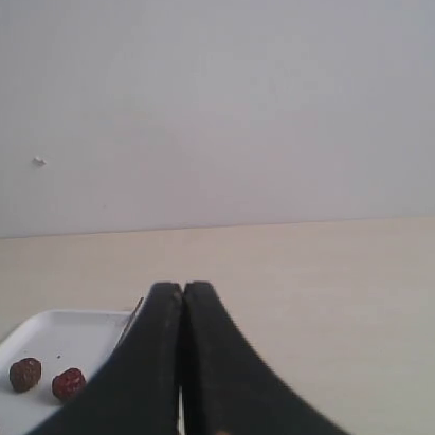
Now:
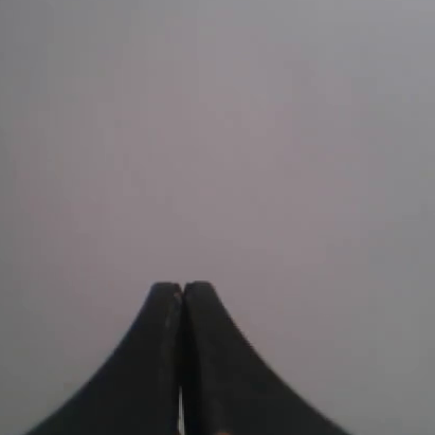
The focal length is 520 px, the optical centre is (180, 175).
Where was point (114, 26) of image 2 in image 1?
out of view
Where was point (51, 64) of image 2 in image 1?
out of view
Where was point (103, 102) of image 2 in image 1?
out of view
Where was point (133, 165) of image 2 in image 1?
out of view
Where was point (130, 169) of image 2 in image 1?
out of view
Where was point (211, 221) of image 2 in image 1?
out of view
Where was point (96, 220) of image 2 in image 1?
out of view
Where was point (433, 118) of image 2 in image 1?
out of view
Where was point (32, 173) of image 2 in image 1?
out of view
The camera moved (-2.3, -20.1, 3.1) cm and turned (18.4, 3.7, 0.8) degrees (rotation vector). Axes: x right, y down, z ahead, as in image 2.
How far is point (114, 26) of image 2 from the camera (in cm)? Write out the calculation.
Match in image 1: out of view, so can't triangulate
Depth by eye ≈ 36.3 cm
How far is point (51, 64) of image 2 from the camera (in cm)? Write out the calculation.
Match in image 1: out of view, so can't triangulate
Depth by eye ≈ 36.3 cm
